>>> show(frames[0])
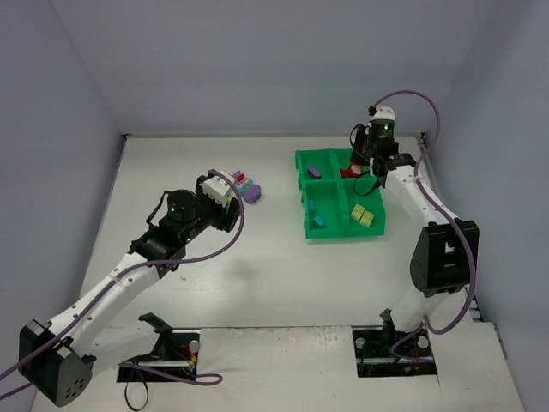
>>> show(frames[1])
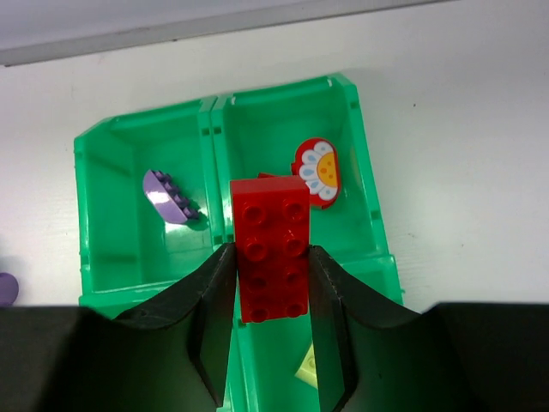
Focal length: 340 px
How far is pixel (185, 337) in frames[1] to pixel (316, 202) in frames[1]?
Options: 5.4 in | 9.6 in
9.6 in
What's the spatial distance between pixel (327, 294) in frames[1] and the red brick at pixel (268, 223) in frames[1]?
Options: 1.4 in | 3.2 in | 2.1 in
2.1 in
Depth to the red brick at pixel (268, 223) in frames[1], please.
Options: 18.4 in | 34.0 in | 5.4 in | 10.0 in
5.4 in
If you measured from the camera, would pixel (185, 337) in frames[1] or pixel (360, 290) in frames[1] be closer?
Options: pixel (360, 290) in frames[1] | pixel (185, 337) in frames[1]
pixel (185, 337) in frames[1]
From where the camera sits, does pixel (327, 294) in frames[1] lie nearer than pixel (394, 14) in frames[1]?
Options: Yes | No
Yes
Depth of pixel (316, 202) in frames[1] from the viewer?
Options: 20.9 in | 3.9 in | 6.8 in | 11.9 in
11.9 in
